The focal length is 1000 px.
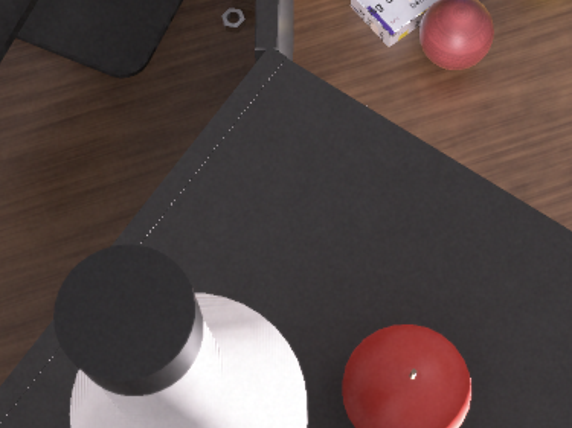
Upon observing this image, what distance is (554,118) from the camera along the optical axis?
910 millimetres

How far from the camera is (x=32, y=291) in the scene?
0.862m

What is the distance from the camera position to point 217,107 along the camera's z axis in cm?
92.1

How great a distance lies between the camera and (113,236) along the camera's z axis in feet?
2.883

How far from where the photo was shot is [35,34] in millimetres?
942

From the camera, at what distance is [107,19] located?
946 millimetres

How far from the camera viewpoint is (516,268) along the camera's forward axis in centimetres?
52.6

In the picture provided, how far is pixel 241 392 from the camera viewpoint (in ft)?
0.913

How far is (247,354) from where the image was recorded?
0.288 meters
